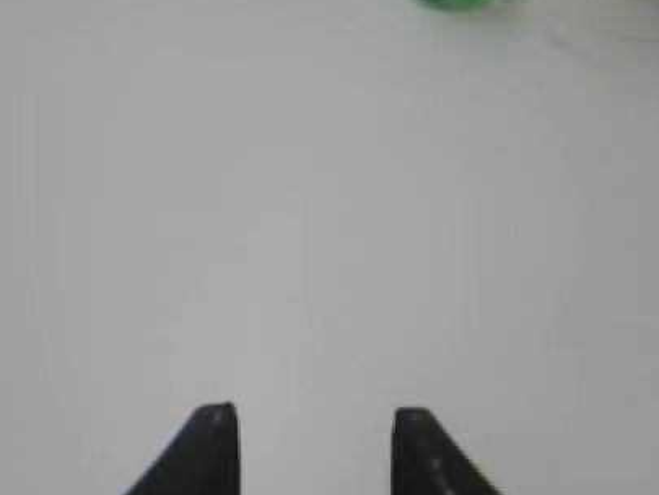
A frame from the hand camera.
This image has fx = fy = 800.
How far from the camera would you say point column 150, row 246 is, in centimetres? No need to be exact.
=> 39
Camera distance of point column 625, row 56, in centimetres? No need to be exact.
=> 51
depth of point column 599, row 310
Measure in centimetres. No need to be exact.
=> 39
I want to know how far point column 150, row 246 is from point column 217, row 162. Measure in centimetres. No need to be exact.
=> 7
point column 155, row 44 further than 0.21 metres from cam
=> yes
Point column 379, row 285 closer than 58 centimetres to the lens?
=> yes
